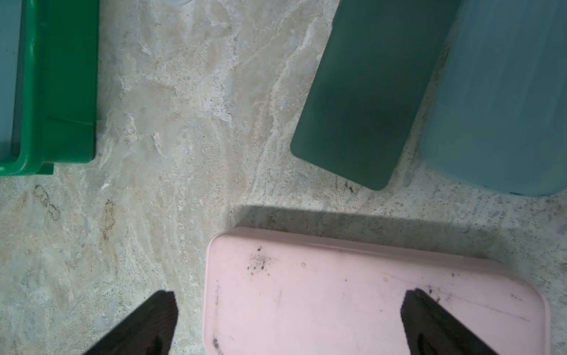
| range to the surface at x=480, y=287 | 12.7 centimetres |
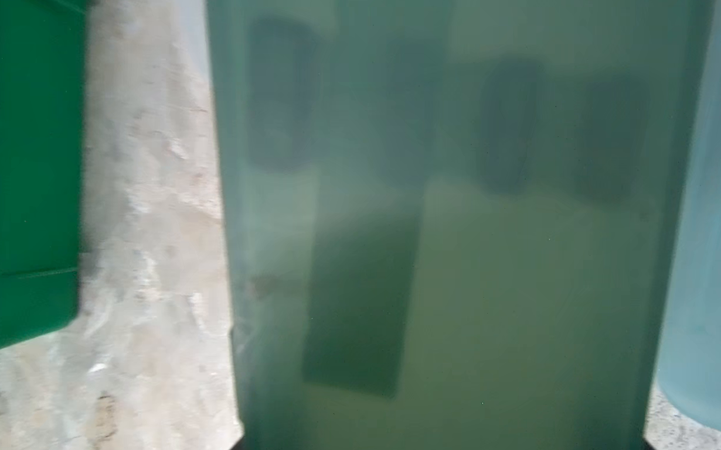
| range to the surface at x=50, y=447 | 30.4 centimetres |
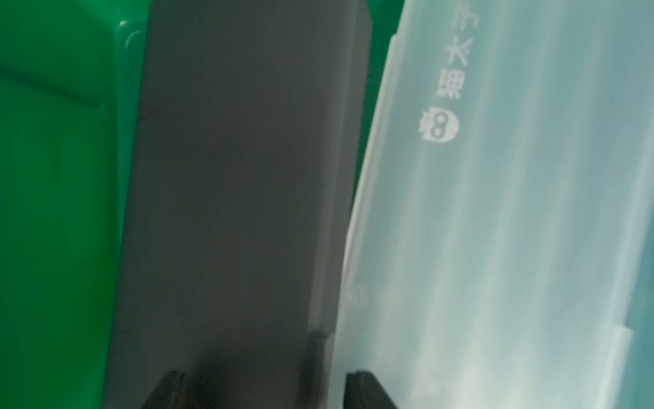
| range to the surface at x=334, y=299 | 9.9 centimetres |
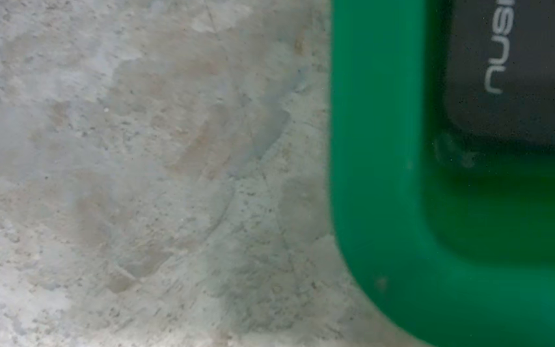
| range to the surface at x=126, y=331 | 14.1 centimetres |
